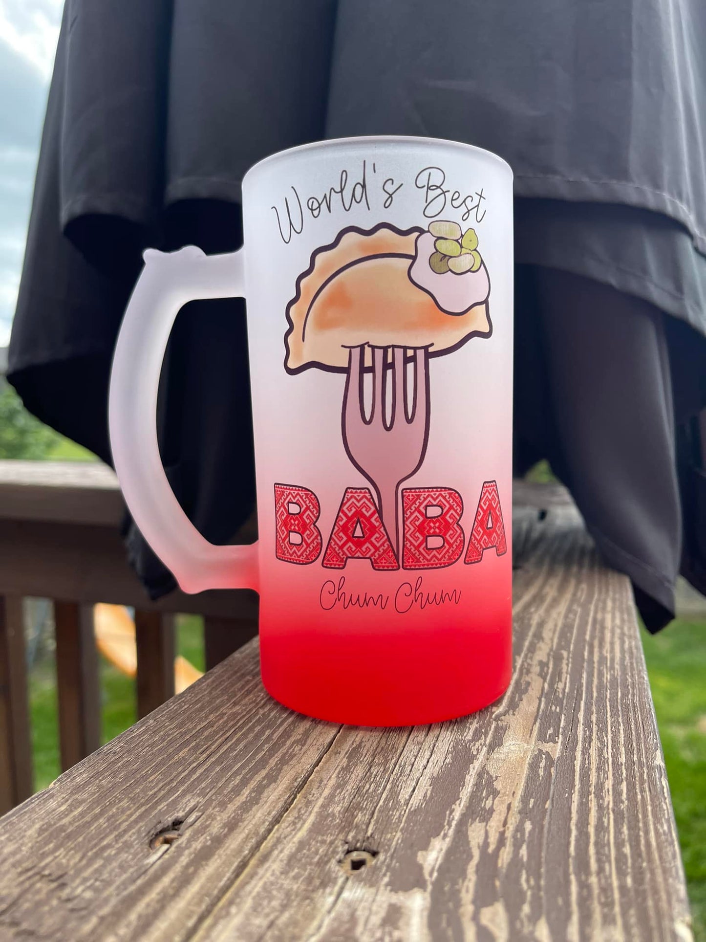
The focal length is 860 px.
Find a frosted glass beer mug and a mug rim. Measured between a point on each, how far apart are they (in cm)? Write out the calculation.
Frosted glass beer mug: pixel (355, 425), depth ≈ 21.7 cm
Mug rim: pixel (376, 140), depth ≈ 21.5 cm
Difference in the image plane ≈ 7.1 cm
Depth difference = 21.7 - 21.5 = 0.2 cm
Total distance = √(difference in the image plane² + depth difference²) = √(7.1² + 0.2²) = 7.1 cm
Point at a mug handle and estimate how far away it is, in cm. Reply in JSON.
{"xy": [142, 415], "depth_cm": 24.1}
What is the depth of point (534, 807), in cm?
18.9
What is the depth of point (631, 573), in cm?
33.0
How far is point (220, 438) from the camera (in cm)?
33.2
